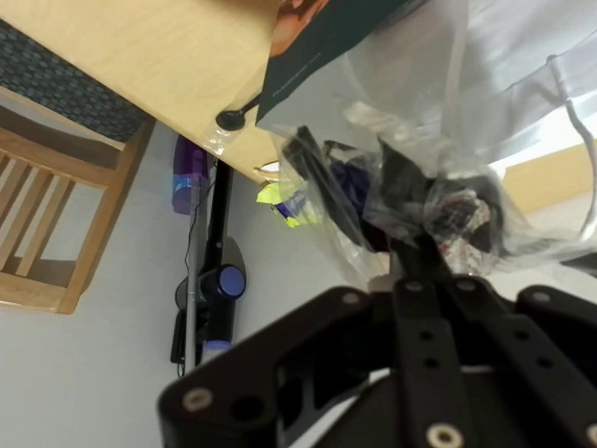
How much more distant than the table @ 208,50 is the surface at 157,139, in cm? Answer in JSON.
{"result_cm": 91.1}
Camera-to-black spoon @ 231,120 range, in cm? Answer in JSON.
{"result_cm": 64.3}
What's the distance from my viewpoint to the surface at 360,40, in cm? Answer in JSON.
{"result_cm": 21.2}
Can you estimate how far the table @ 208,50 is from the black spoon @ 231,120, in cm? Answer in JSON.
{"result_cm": 11.1}
